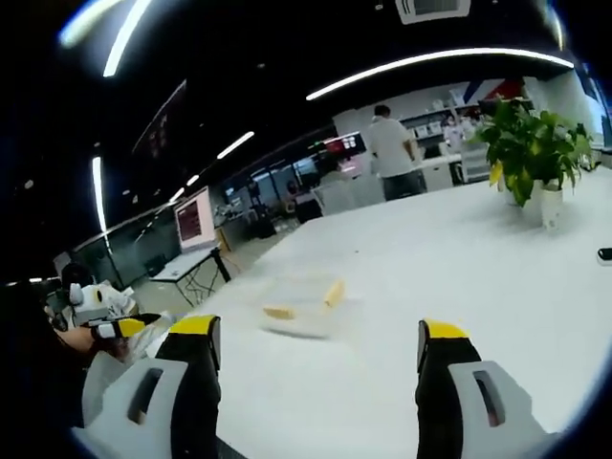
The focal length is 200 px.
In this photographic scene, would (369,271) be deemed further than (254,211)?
No

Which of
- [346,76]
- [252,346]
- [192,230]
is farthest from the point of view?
[346,76]

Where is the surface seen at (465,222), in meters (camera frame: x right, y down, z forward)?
(0.473, -0.033, 0.506)

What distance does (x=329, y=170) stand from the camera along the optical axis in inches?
100.05

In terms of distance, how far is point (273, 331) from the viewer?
0.382m

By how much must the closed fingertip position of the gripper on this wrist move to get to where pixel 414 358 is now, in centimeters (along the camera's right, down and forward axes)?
(12.6, 11.6, 8.6)

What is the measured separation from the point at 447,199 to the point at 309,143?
5.087 metres

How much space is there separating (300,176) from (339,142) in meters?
2.333

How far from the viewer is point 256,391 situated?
0.235 meters

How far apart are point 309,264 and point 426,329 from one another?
0.585m

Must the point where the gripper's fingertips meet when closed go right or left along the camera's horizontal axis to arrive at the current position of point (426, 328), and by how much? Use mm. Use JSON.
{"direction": "right", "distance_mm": 48}

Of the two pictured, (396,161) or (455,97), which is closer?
(396,161)

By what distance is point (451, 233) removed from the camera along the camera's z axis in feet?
1.578

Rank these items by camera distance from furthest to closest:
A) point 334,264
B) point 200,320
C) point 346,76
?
1. point 346,76
2. point 334,264
3. point 200,320

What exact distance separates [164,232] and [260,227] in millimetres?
2768

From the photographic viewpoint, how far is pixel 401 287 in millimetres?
376

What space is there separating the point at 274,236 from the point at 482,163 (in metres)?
4.511

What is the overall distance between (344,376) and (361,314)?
0.448 feet

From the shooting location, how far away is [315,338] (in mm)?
329

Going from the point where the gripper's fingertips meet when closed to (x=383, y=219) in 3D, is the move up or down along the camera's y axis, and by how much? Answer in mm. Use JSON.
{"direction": "up", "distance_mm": 113}

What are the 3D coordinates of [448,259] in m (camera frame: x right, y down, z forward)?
(0.306, 0.061, 0.385)

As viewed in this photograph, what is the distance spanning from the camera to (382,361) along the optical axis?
0.233 m

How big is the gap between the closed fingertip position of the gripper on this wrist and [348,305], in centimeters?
28.4

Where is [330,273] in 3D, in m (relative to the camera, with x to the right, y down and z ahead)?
(0.046, 0.111, 0.551)

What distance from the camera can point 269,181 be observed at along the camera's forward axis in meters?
5.328

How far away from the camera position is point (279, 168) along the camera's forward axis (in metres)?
5.303

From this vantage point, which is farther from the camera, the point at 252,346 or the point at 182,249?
the point at 182,249
